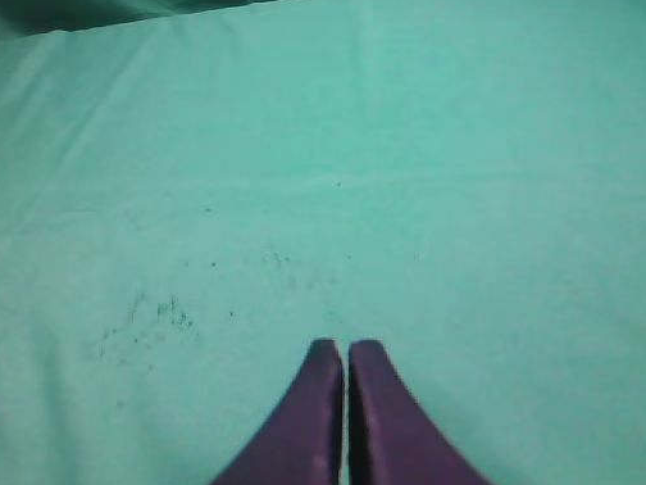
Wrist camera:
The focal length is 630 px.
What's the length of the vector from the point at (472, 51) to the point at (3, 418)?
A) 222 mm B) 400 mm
B)

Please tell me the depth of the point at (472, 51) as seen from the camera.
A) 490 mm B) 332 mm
A)

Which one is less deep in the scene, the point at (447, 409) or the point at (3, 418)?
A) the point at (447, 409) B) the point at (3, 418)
A)

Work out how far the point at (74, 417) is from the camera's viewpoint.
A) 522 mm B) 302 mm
B)

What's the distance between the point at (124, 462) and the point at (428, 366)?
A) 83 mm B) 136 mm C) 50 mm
B)

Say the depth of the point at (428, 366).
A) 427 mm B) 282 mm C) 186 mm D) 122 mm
B)

